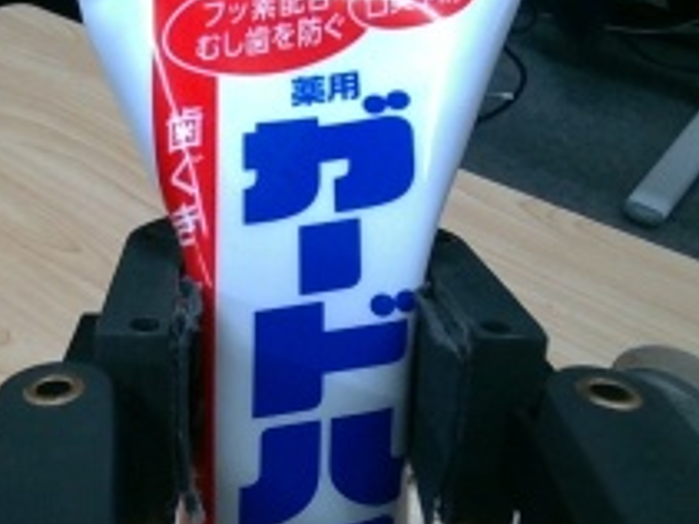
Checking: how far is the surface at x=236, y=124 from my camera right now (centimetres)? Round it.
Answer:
8 cm.
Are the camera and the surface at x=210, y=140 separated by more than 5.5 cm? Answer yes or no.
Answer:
Yes.
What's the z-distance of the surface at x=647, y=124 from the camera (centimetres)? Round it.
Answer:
150 cm.
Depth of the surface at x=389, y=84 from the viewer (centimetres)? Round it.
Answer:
8 cm.
